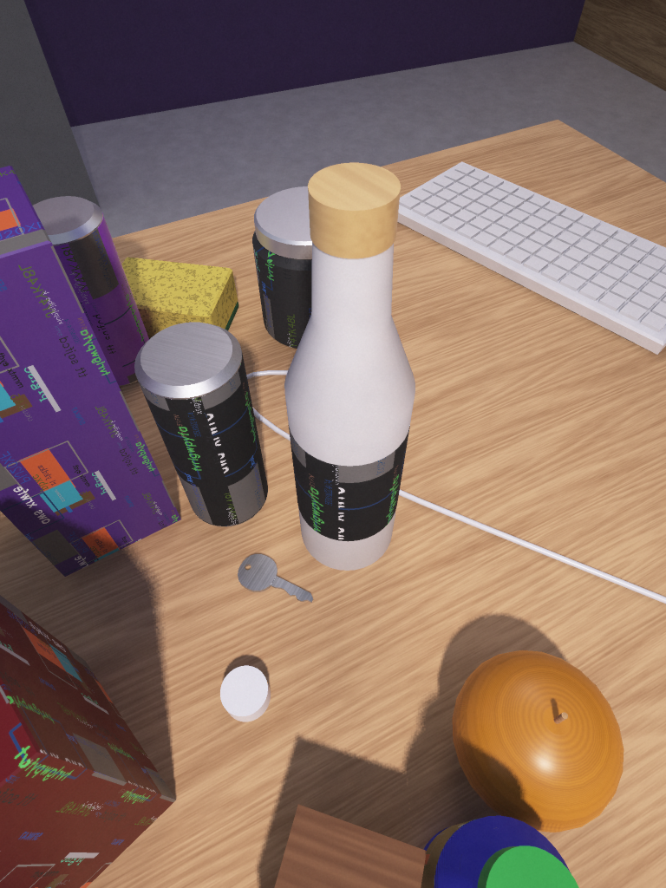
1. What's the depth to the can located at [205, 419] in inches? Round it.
11
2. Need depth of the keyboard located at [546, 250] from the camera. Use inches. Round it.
20
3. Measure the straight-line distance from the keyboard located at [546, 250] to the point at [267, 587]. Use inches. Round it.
16
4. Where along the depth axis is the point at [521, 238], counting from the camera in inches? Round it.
21
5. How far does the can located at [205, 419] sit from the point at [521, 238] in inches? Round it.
16
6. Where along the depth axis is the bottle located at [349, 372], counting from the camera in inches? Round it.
9
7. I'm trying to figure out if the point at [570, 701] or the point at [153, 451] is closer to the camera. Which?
point at [570, 701]
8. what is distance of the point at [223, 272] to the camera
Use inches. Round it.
18
